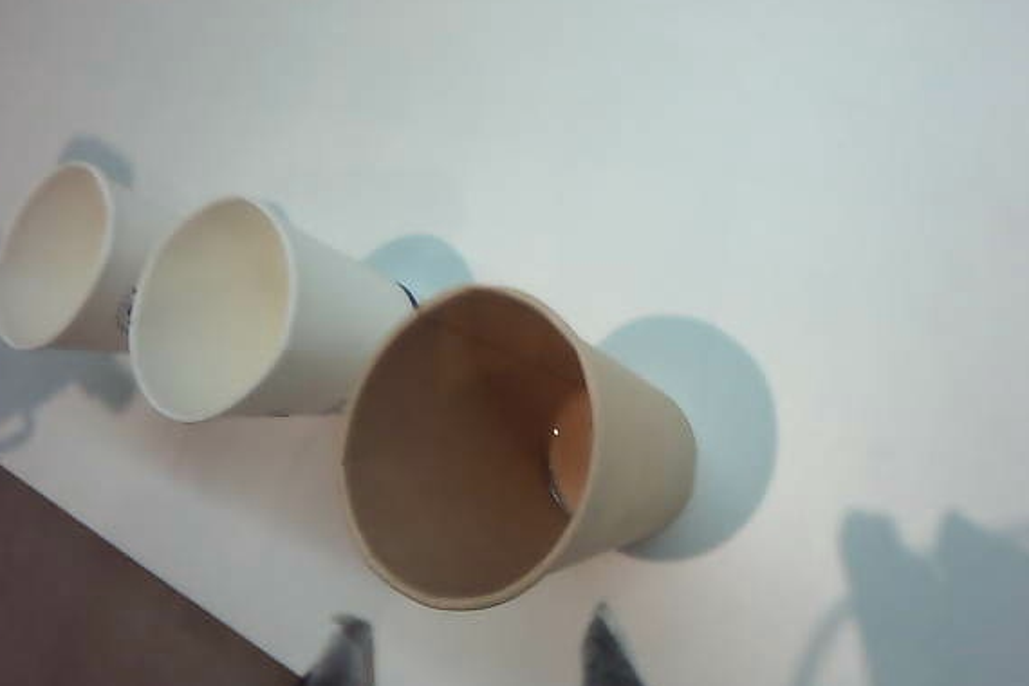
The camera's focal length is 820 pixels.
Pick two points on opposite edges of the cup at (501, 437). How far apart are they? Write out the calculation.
Real size ~ 7.2 cm
Endpoints: (437, 298), (562, 566)
Size in the image = sqrt((562 - 437)**2 + (566 - 298)**2) = 296 px
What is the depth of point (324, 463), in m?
0.337
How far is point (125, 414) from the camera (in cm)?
40.5
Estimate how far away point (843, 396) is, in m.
0.246
